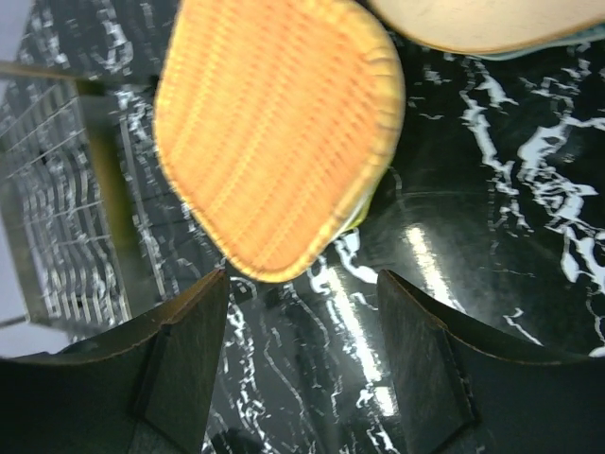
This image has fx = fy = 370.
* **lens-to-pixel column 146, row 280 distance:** 15.1in
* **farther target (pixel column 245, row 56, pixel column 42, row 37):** pixel column 42, row 37
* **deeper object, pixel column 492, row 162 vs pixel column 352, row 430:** pixel column 352, row 430
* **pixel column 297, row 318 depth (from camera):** 13.2in
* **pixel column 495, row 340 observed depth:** 3.1in
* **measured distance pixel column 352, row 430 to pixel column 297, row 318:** 4.2in
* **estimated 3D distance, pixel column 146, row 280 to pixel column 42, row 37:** 17.2in
